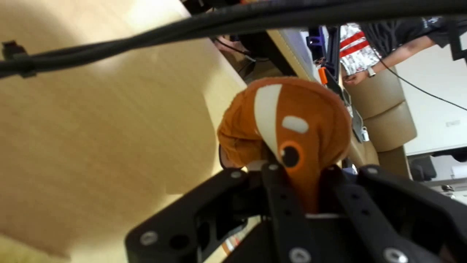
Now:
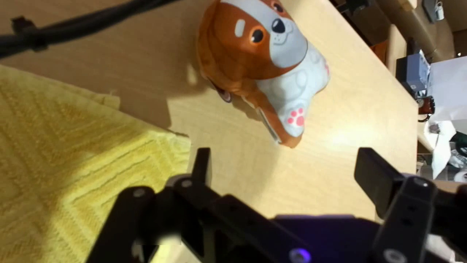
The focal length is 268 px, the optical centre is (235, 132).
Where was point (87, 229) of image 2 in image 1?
out of view
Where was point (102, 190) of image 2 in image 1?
out of view
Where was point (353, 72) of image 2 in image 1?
hidden
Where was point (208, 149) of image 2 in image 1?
moved
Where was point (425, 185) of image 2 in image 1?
on the gripper
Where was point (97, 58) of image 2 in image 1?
out of view
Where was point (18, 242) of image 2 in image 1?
out of view
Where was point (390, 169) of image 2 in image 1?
on the gripper
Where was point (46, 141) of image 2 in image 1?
out of view
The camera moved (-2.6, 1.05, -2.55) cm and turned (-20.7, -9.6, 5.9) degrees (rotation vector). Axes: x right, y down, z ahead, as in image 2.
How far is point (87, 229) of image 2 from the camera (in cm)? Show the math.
Same point in image 1: out of view, so can't triangulate
Depth by eye ≈ 16.4 cm
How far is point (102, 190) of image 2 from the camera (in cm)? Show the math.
Same point in image 1: out of view, so can't triangulate
Depth by eye ≈ 17.2 cm
